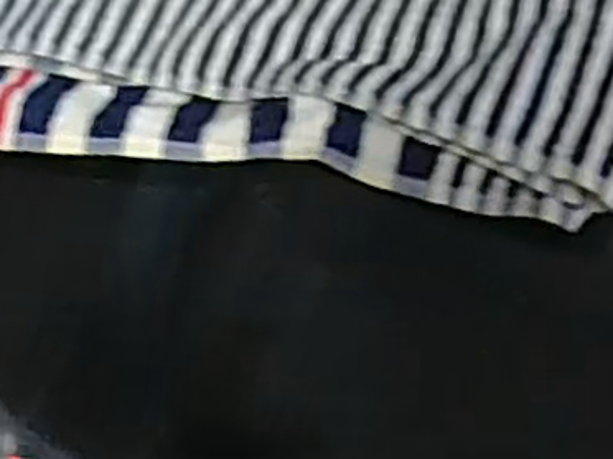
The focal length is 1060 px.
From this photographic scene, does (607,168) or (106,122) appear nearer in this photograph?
(607,168)

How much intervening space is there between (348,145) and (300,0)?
68 millimetres

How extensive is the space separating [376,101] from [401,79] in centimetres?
2.1

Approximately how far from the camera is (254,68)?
0.426 metres

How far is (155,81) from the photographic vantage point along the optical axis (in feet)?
1.417

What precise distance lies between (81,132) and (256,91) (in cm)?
7.5

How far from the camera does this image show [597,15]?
1.330 feet

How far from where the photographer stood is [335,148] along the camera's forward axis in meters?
0.422

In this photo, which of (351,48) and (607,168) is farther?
(351,48)

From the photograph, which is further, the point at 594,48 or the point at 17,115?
the point at 17,115

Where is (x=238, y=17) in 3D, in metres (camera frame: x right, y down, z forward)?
(-0.028, -0.089, 0.438)

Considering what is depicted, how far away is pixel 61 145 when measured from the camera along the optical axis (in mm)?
429

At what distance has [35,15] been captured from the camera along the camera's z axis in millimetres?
452

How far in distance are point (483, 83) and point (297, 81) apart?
0.072 metres

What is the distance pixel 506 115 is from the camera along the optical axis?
388 mm

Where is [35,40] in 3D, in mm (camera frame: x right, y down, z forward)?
(-115, -80, 446)

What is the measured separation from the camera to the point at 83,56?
44.0cm

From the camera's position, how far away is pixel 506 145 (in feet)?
1.258

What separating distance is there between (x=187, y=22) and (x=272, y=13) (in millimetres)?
36

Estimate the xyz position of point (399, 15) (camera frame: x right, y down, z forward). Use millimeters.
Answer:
(38, -88, 430)
